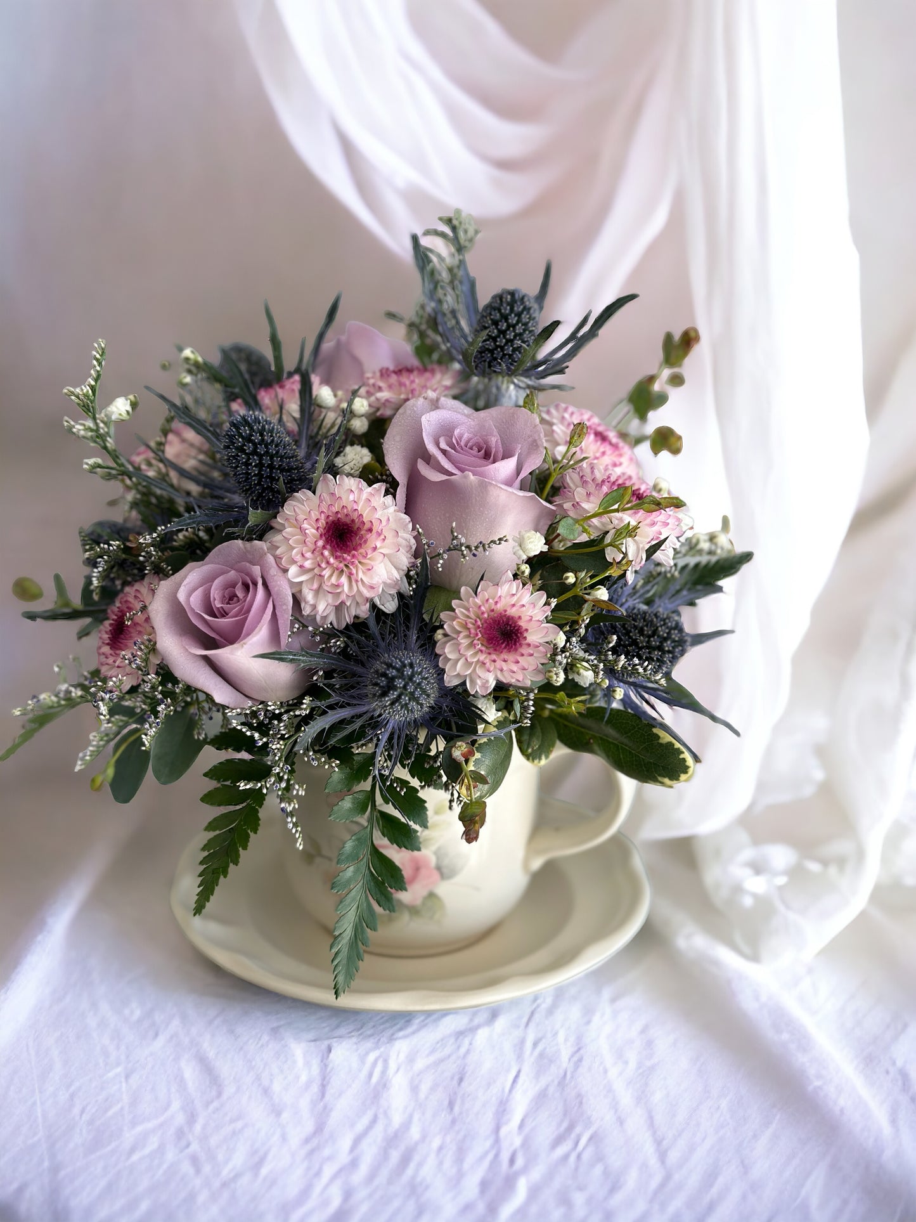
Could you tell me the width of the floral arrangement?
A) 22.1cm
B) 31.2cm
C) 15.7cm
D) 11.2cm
A) 22.1cm

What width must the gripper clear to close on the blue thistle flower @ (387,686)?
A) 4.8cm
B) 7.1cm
A) 4.8cm

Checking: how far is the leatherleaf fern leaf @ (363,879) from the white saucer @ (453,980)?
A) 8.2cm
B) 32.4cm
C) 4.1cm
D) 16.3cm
A) 8.2cm

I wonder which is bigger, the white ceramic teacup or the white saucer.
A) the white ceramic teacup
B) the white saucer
B) the white saucer

